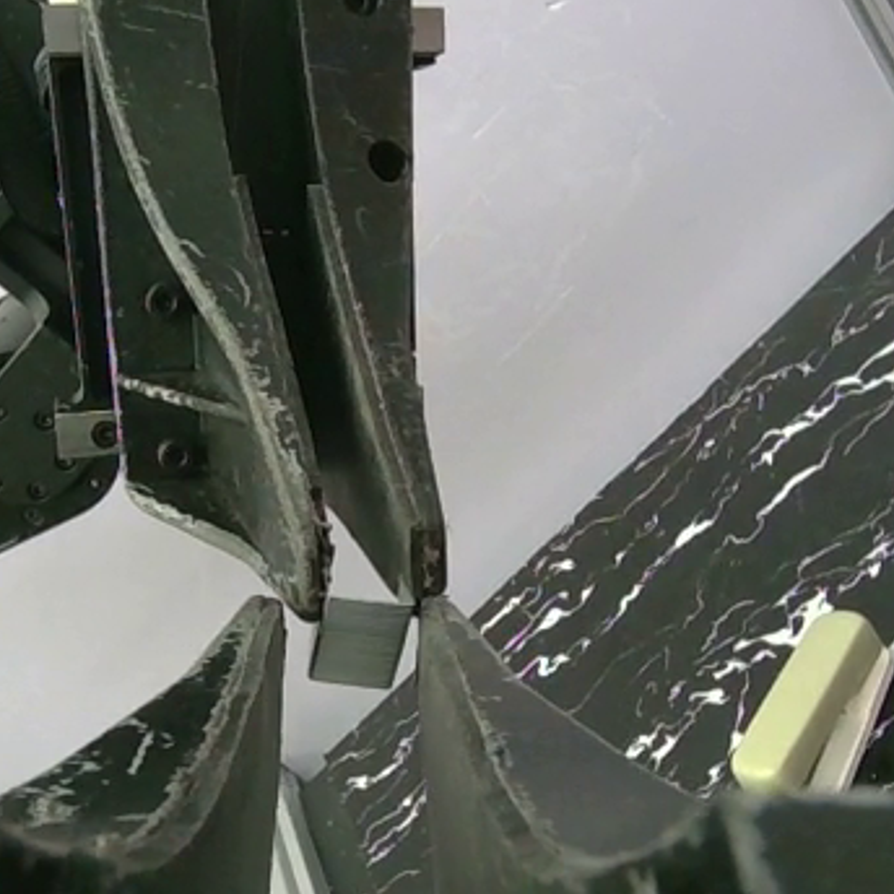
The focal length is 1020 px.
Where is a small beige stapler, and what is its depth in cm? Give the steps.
Position in the image: (812, 705)
Opposite edges: (772, 683), (866, 738)
Size in the image = √((866 - 772)² + (738 - 683)²) = 109 px
Physical size ≈ 5.0 cm
Distance = focal length × physical size / size in the image = 1020 × 5.0 / 109 = 46.8 cm
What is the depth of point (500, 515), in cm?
80.3
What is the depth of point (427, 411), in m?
0.766
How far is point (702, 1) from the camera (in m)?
0.714
